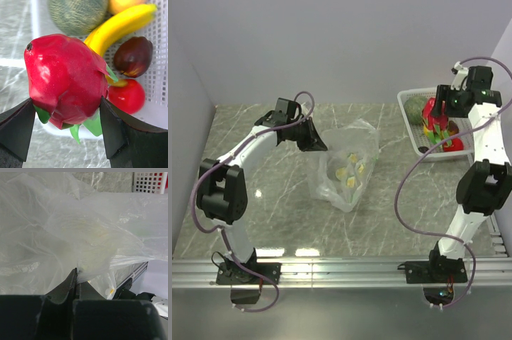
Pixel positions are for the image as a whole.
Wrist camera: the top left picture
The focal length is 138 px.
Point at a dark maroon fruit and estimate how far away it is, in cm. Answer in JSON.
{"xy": [132, 56], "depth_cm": 27.0}
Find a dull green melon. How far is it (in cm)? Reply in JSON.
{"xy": [78, 14], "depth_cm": 24.1}
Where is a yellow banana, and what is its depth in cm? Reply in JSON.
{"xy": [122, 26], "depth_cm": 25.5}
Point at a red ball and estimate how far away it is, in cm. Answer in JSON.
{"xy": [127, 96], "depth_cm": 27.7}
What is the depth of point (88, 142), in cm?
37.8
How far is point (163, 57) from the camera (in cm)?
26.5
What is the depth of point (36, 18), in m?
0.260
